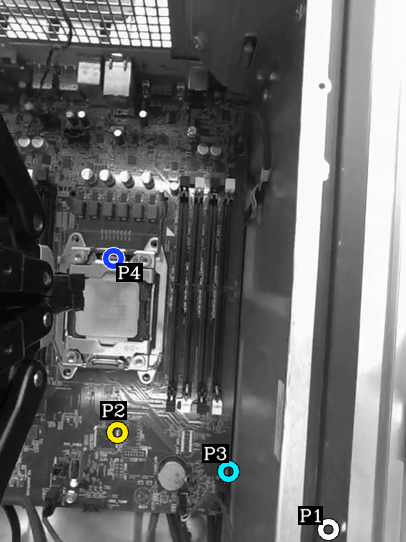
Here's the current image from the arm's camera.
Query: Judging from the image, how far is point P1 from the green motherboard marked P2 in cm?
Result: Roughly 18.0 centimetres.
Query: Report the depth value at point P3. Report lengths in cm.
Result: That's 23.3 centimetres.
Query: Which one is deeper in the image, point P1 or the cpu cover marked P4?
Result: The cpu cover marked P4 is further.
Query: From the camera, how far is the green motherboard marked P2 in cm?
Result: Its depth is about 23.5 centimetres.
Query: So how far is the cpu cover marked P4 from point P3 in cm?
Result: It's about 16.8 centimetres.
